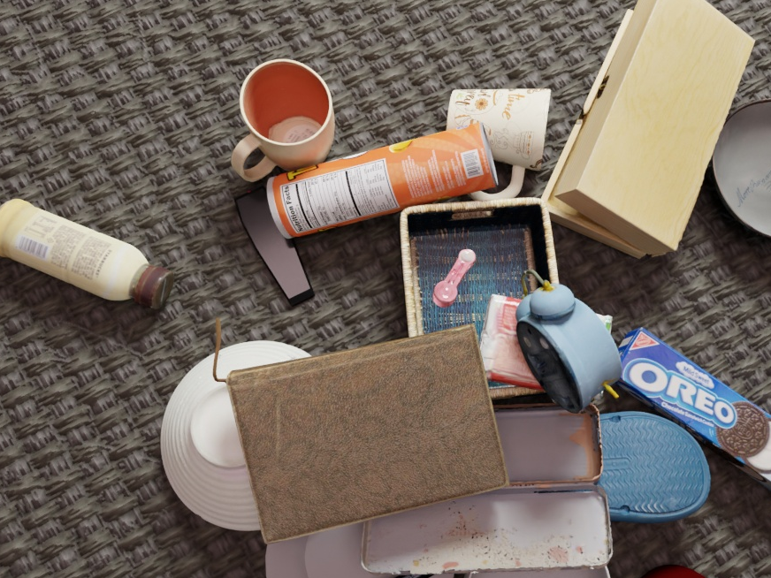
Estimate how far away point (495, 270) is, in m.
0.75
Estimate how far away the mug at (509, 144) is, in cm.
82.3
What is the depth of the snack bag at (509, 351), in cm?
72.5
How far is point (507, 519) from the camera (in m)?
0.69
